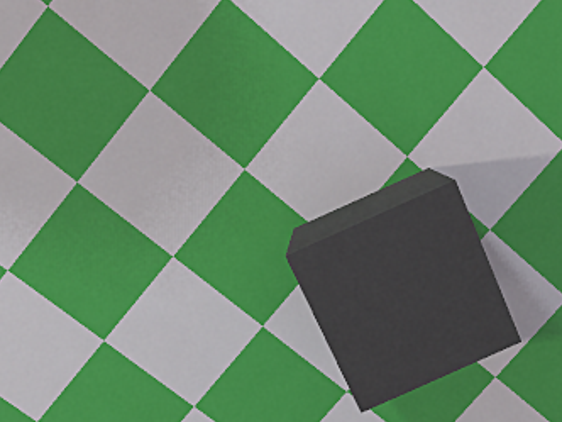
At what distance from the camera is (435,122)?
21.1 cm

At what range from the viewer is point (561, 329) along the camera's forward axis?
8.53 inches

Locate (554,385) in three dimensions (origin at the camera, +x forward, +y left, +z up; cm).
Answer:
(21.9, -9.2, -5.8)

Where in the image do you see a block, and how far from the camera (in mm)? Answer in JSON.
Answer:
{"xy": [402, 287], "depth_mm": 172}

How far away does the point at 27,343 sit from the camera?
22.8 centimetres

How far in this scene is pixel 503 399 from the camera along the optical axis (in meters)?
0.221

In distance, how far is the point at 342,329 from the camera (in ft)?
0.572

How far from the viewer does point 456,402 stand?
222mm

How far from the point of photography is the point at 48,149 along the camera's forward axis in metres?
0.220

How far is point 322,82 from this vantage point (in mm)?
212
